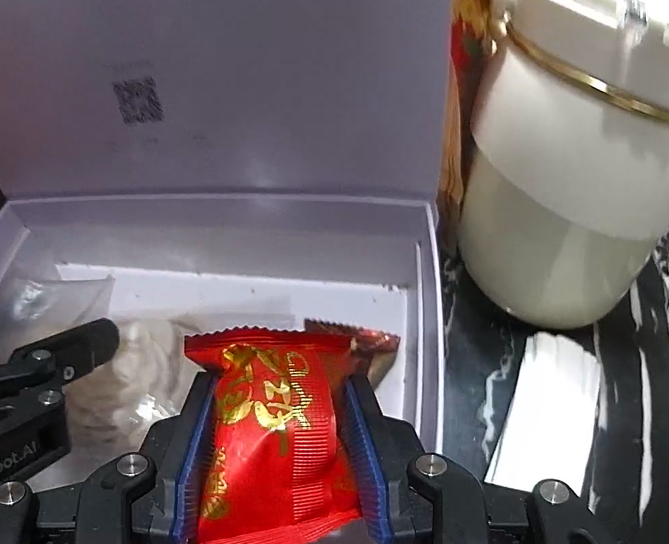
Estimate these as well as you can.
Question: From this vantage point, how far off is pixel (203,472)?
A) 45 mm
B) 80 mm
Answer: B

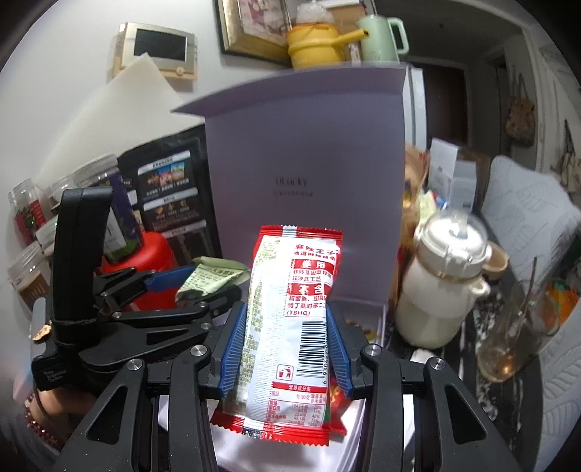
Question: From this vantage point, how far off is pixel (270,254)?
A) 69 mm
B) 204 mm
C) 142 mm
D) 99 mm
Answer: C

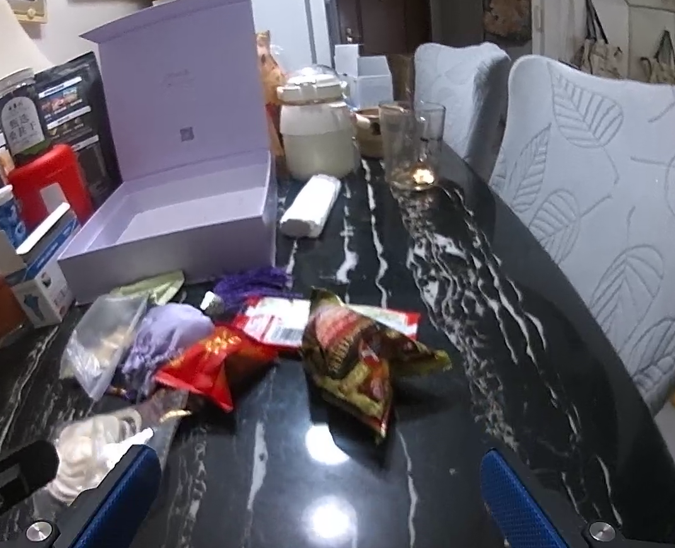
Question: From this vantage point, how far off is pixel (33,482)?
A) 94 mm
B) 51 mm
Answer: A

